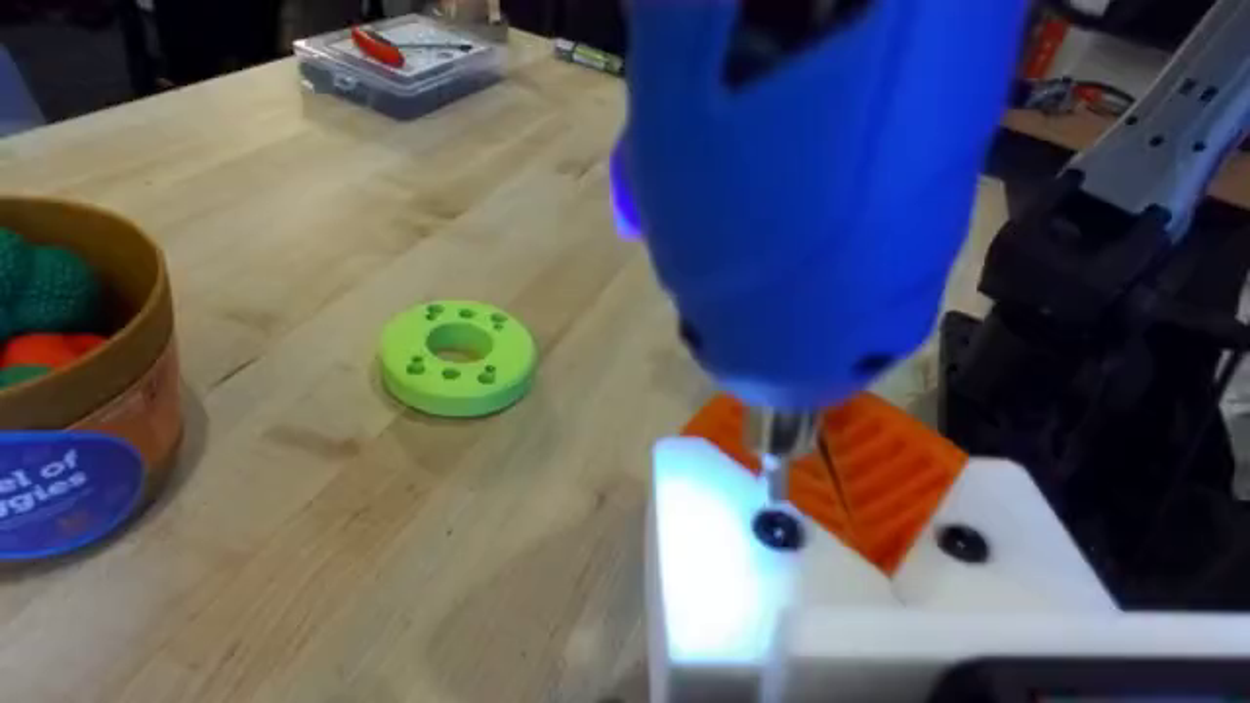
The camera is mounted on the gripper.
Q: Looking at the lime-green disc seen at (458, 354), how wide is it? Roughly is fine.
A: 8 centimeters.
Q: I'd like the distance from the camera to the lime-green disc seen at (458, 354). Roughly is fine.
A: 43 centimeters.
